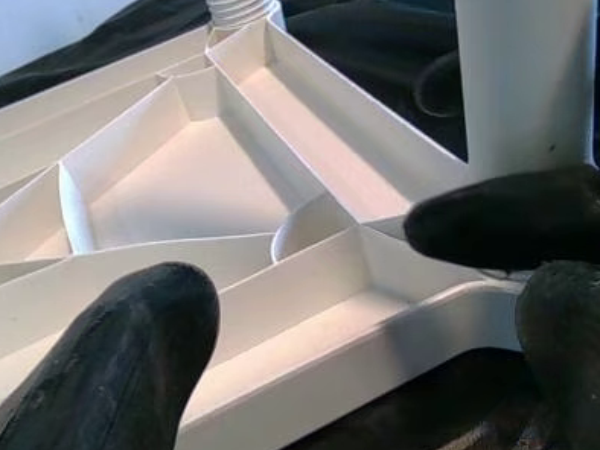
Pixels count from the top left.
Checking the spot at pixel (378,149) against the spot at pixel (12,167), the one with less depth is the spot at pixel (378,149).
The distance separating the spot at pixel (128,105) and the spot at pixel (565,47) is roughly 0.325 meters.
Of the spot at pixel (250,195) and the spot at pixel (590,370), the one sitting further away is the spot at pixel (250,195).
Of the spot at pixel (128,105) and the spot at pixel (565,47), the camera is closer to the spot at pixel (565,47).
